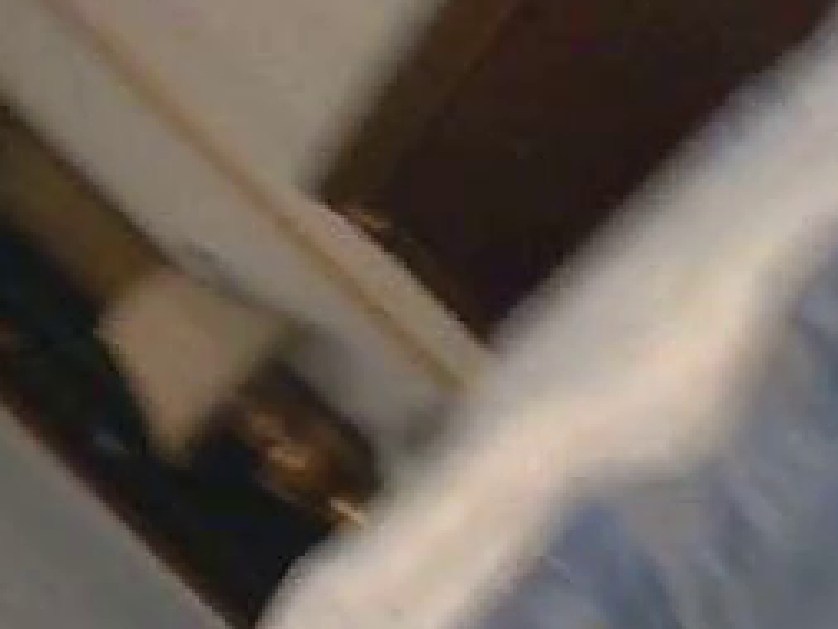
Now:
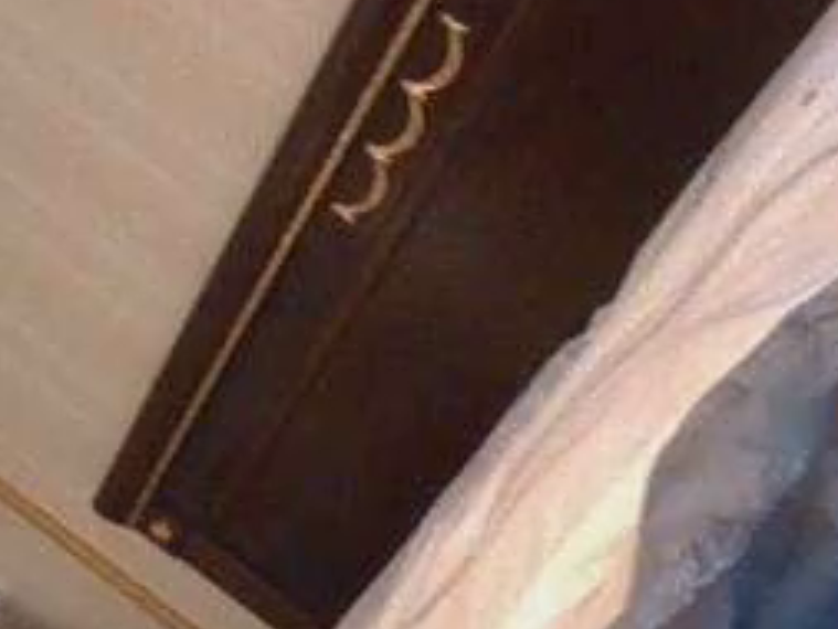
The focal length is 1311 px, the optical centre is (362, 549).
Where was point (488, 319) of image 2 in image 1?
[698, 49]
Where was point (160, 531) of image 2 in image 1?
[364, 216]
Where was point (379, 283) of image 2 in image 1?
[599, 2]
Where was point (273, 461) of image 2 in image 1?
[476, 163]
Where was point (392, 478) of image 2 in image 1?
[585, 191]
